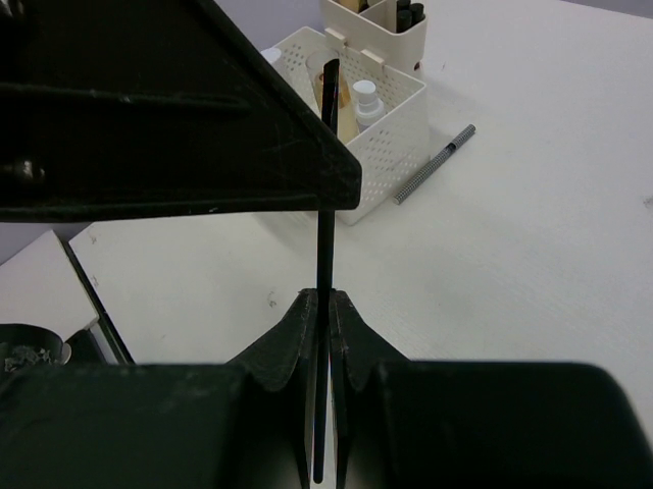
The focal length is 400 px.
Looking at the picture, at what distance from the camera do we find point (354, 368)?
0.250 feet

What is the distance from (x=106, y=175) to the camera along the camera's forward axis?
0.085 meters

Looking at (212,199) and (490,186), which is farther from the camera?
(490,186)

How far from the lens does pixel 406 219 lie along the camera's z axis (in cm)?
40.6

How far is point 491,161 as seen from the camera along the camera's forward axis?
0.420 meters

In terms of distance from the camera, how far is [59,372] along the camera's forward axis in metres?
0.034

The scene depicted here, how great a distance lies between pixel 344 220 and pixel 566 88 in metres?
0.298

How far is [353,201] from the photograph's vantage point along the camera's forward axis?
106 mm

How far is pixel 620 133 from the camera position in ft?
1.307

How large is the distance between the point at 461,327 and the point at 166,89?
307mm

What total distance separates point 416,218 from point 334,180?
0.315 meters

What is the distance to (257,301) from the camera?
39.7cm

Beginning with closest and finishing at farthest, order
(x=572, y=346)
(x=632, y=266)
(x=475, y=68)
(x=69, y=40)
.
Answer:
(x=69, y=40)
(x=572, y=346)
(x=632, y=266)
(x=475, y=68)

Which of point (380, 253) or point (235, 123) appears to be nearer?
point (235, 123)

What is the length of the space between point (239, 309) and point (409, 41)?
29.8 centimetres

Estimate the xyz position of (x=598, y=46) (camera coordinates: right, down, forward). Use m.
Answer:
(0.330, -0.236, 0.475)

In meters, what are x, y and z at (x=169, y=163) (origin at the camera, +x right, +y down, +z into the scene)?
(-0.034, -0.018, 0.090)
